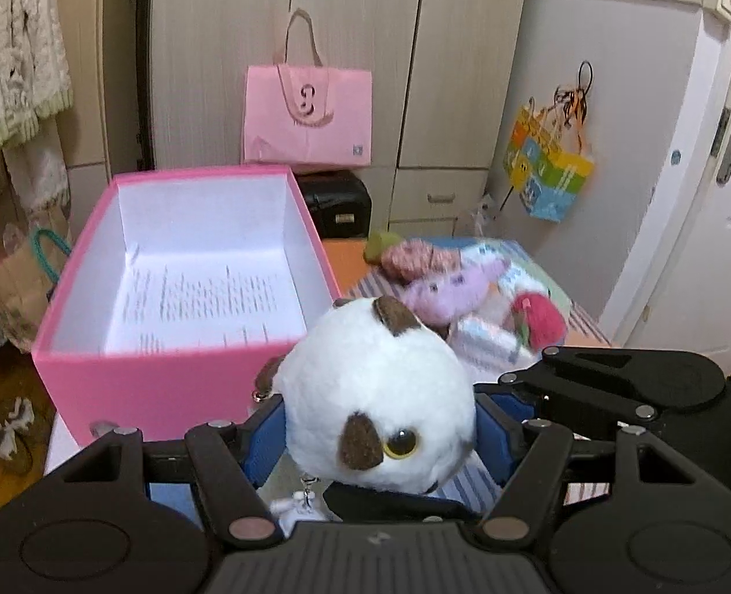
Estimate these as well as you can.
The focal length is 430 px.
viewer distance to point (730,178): 73 centimetres.
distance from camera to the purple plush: 39 centimetres.
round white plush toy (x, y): (377,403)
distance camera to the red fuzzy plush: 36 centimetres.
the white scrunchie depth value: Can't see any white scrunchie.
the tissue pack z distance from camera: 39 centimetres.
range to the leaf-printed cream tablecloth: Can't see any leaf-printed cream tablecloth.
